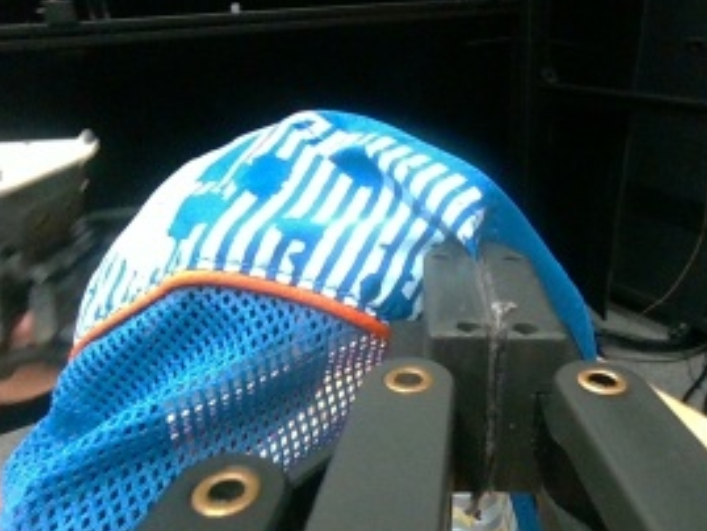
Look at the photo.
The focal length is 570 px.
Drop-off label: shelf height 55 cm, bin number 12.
<question>What distance is the point at column 261, row 69 from the camera at? I need it in cm. Leave out the unit.</question>
<answer>123.0</answer>
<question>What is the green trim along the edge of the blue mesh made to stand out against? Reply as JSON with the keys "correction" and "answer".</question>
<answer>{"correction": "The trim is orange, not green.", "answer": "It stands out against the blue mesh and the blue and white fabric."}</answer>
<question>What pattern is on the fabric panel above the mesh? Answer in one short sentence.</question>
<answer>It has white and blue stripes with blue blotches.</answer>
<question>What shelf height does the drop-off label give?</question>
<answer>55 cm</answer>
<question>The point at column 114, row 298 is how far from the camera? I need it in cm. Leave out the unit.</question>
<answer>13.6</answer>
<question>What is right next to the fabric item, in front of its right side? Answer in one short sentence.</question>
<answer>The dark gripper is next to the fabric item, in front of its right side.</answer>
<question>Order the point at column 80, row 266 and the point at column 35, row 43 by distance to the camera: which is closest?</question>
<answer>point at column 80, row 266</answer>
<question>Depth ordering question: the cap at column 293, row 251 in front of the point at column 547, row 203 relative to the camera?</question>
<answer>yes</answer>
